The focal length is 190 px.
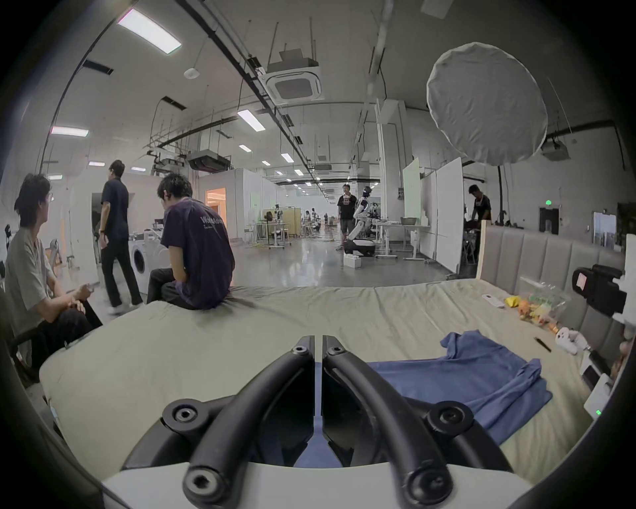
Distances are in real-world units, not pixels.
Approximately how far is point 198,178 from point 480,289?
870.6cm

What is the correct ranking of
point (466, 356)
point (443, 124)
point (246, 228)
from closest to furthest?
point (466, 356) → point (443, 124) → point (246, 228)

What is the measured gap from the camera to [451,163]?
7.326 feet

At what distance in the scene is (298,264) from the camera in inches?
143.96

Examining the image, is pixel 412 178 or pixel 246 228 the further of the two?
pixel 246 228

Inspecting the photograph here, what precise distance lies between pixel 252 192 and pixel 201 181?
2.33 m

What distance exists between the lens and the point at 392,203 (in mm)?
5382

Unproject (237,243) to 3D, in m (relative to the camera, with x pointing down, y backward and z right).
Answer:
(-0.450, -6.555, -2.974)

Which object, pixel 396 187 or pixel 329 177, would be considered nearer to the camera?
pixel 396 187

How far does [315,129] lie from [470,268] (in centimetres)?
677.5

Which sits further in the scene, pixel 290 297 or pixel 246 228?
pixel 246 228

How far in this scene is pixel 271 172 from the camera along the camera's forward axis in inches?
292.77

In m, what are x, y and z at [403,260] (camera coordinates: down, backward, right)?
(0.104, -3.643, 1.750)

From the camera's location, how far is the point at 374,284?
2419mm

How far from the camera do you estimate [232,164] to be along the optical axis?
6614 millimetres

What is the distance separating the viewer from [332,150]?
23.085ft

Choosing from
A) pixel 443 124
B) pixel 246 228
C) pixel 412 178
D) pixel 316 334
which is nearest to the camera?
pixel 316 334

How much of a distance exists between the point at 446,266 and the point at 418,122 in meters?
5.75

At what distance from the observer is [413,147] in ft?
17.66

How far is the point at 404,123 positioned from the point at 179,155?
8.10 meters

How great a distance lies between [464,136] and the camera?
822mm

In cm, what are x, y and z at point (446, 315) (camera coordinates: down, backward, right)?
(24.1, -61.6, 51.1)

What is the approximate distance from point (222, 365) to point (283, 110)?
24.117ft
